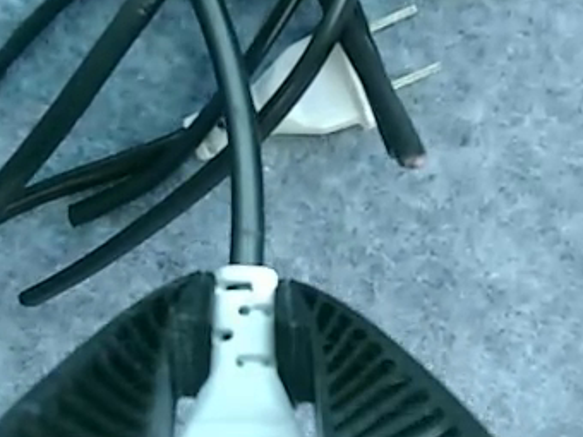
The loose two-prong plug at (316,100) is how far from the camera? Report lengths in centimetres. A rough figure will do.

Estimated at 15 centimetres.

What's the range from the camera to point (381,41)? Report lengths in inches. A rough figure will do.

Roughly 6 inches from the viewpoint.

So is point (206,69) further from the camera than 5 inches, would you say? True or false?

True.

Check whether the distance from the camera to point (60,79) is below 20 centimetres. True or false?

True.

